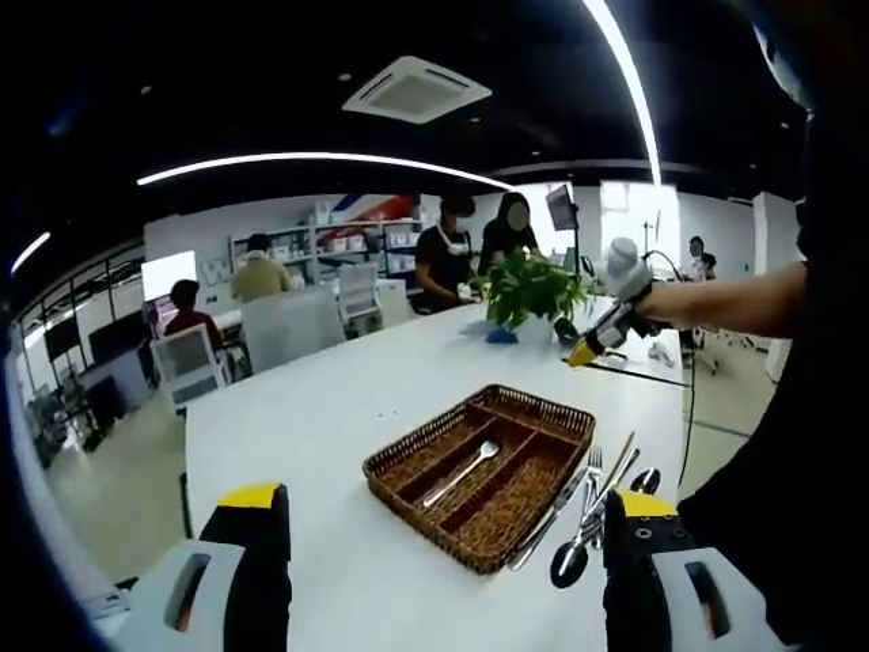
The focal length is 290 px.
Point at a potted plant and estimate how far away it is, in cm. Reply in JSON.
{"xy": [532, 292], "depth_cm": 85.4}
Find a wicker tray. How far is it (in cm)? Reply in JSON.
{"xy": [493, 508], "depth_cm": 37.1}
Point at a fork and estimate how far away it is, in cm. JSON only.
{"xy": [595, 455], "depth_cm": 45.0}
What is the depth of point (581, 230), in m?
4.865
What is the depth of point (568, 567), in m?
0.260
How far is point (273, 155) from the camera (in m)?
2.367
